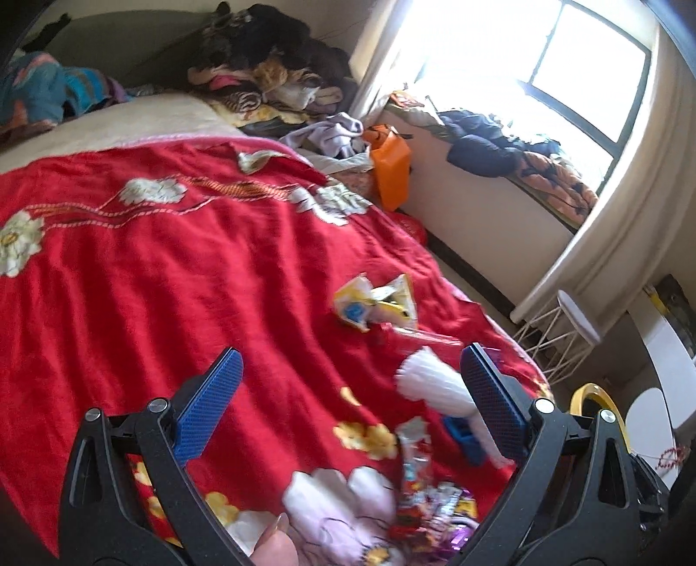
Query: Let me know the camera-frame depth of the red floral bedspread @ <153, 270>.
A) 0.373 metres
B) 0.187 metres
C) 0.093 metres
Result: B
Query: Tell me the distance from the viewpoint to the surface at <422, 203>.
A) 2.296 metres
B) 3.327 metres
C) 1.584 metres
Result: C
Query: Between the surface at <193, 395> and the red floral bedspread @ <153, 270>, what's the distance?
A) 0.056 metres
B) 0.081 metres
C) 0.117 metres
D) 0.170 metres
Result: D
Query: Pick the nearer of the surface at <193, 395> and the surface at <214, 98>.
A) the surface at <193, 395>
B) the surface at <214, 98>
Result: A
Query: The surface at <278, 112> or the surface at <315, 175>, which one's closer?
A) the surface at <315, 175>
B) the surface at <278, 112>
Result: A
